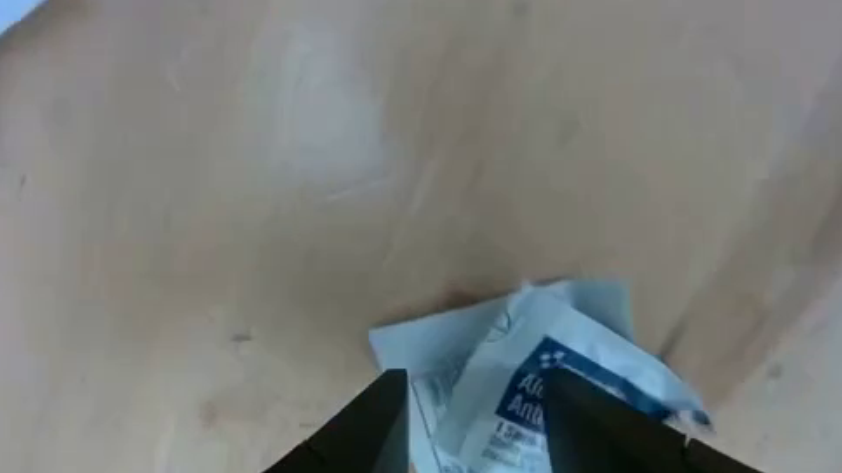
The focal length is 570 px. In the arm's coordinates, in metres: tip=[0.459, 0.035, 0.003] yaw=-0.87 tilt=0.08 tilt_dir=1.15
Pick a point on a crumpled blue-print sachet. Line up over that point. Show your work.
Crumpled blue-print sachet: pixel (494, 386)
Going straight down, the gripper lands at: (488, 397)
Offset right in the image ≈ 0.001 m
Offset up in the image ≈ 0.002 m
Image right, in the arm's axes = (cos(yaw), sin(yaw)) = (cos(-0.87), sin(-0.87)) = (0.645, -0.764)
Image up, in the arm's axes = (-sin(yaw), cos(yaw)) = (0.764, 0.645)
Move = offset right · image right + offset up · image up = 0.001 · (0.645, -0.764) + 0.002 · (0.764, 0.645) = (0.002, 0.001) m
Goal = tip + move = (0.459, 0.035) + (0.002, 0.001) = (0.461, 0.036) m
Length of the move = √(0.002² + 0.001²) = 0.002 m
Lined up to begin with (within 0.02 m)? 0.002 < 0.02, so yes
